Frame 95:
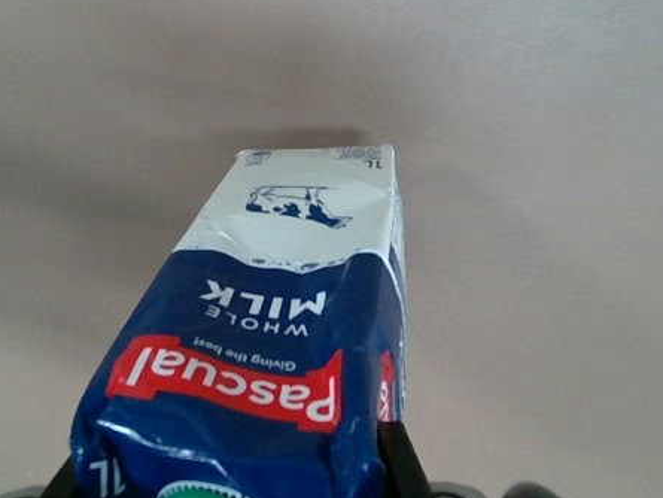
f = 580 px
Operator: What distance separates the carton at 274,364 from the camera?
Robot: 13.3 centimetres
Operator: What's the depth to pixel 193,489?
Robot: 11.2 centimetres
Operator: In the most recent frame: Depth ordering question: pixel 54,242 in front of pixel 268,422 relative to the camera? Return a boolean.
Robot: False
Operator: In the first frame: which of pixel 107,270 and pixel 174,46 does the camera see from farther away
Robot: Pixel 107,270
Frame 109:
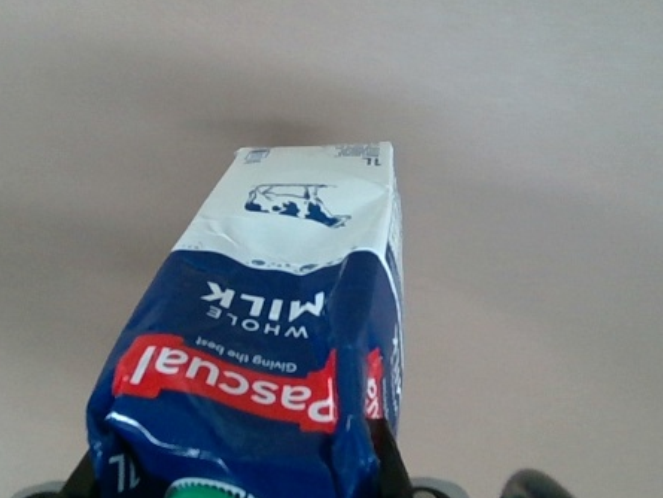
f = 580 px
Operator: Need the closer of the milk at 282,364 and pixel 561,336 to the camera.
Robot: The milk at 282,364
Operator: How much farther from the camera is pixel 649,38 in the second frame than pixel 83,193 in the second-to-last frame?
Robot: 5.6 centimetres
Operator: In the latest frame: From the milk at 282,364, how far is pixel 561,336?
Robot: 36.7 centimetres
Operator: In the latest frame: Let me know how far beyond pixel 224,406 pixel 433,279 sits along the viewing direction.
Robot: 32.4 centimetres
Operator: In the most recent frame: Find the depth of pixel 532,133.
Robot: 41.0 centimetres
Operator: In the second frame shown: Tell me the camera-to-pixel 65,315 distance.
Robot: 48.9 centimetres
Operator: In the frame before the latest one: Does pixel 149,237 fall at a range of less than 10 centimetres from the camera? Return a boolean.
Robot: False
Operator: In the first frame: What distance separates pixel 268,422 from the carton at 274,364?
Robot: 1.8 centimetres
